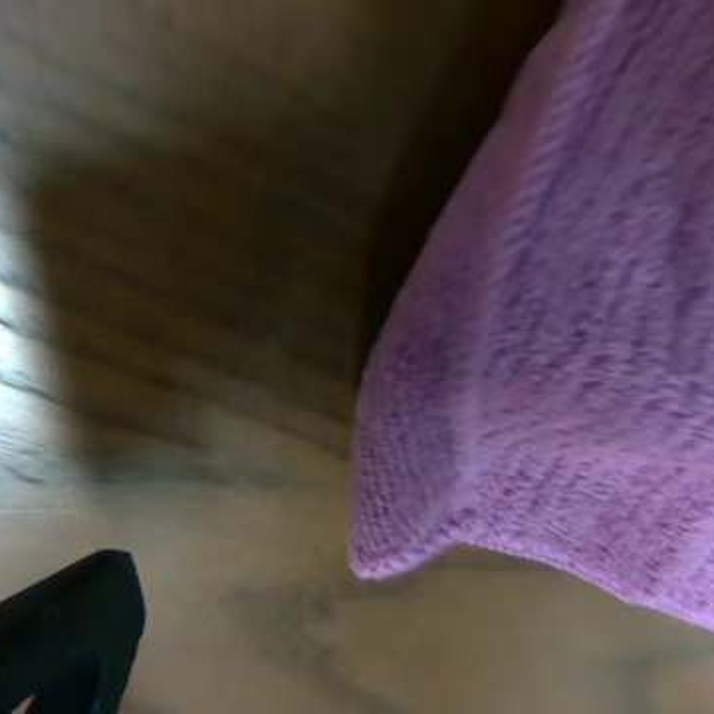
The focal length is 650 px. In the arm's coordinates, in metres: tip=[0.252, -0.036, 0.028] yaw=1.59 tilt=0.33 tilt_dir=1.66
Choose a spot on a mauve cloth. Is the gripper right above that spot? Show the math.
Mauve cloth: at (687, 246)
Where the gripper would land: (356, 438)
Error right in the picture: about 0.069 m
Error up in the picture: about 0.037 m
Picture right, in the arm's axes = (cos(yaw), sin(yaw)) = (cos(1.59), sin(1.59)) = (-0.019, 1.000)
Picture up, in the arm's axes = (-sin(yaw), cos(yaw)) = (-1.000, -0.019)
Move = error right * picture right + error up * picture up = 0.069 * (-0.019, 1.000) + 0.037 * (-1.000, -0.019) = (-0.038, 0.068) m
New position = tip + move = (0.252, -0.036) + (-0.038, 0.068) = (0.214, 0.032) m
Length of the move = sqrt((-0.038)^2 + 0.068^2) = 0.078 m
Lined up (within 0.02 m)? 0.078 >= 0.02, so no
